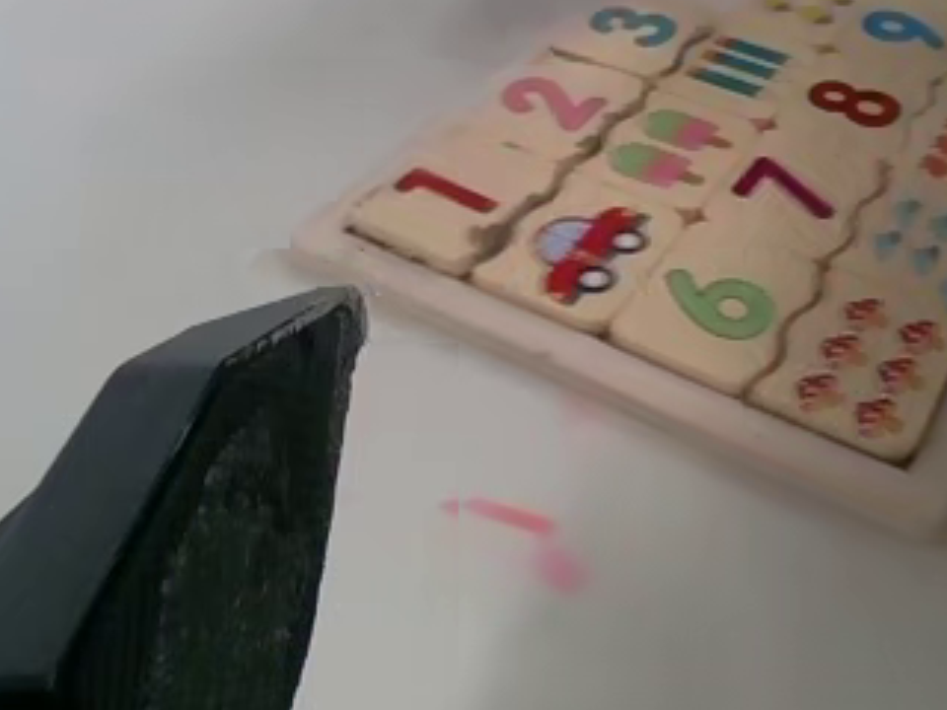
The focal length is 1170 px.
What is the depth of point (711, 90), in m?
0.266
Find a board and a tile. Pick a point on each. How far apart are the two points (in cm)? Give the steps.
Board: pixel (762, 199), depth ≈ 23.7 cm
Tile: pixel (711, 312), depth ≈ 21.1 cm
Gap across the image ≈ 2.3 cm
Depth gap = 23.7 - 21.1 = 2.6 cm
Straight-line distance = √(gap across the image² + depth gap²) = √(2.3² + 2.6²) = 3.5 cm
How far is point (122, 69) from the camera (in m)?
0.263
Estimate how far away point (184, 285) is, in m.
0.211
